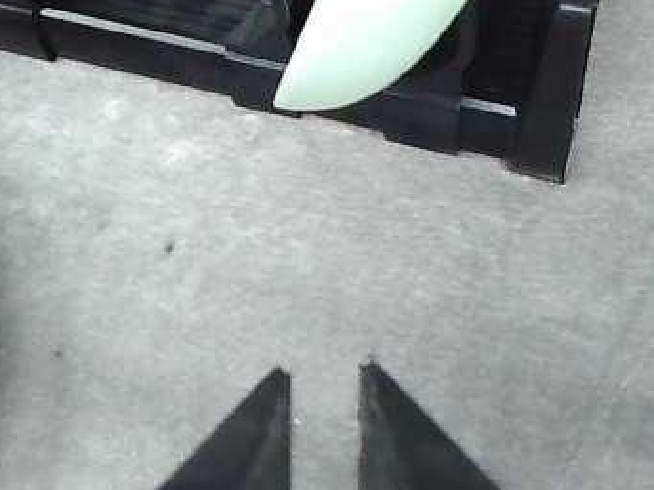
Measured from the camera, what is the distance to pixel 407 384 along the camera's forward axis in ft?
0.770

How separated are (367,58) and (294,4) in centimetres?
7.5

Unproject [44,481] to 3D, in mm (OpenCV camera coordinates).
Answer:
(-77, 65, 241)

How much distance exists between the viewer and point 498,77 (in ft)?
0.799

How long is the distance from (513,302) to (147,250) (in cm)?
11.0

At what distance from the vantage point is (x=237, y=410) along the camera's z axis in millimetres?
110

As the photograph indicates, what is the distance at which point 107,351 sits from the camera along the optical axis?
0.253 m

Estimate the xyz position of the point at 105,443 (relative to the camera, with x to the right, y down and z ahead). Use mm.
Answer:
(-61, 55, 242)

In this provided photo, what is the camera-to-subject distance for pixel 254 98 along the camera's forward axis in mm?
270

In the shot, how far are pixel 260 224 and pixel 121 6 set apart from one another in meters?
0.097

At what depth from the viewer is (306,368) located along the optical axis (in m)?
0.241

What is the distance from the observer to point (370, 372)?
4.96 inches

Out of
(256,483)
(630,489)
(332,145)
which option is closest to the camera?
(256,483)

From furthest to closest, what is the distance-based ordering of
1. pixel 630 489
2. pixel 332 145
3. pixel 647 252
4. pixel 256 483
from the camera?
1. pixel 332 145
2. pixel 647 252
3. pixel 630 489
4. pixel 256 483

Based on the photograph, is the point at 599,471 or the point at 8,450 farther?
the point at 8,450

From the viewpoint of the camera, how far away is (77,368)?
0.827 ft

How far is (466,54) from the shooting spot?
0.219 m

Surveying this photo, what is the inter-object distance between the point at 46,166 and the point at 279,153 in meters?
0.078

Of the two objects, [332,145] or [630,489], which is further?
[332,145]

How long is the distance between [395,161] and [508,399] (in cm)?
7.8

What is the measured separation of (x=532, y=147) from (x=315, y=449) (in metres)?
0.101

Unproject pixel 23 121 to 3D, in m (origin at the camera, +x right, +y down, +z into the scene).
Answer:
(-0.102, -0.042, 0.289)
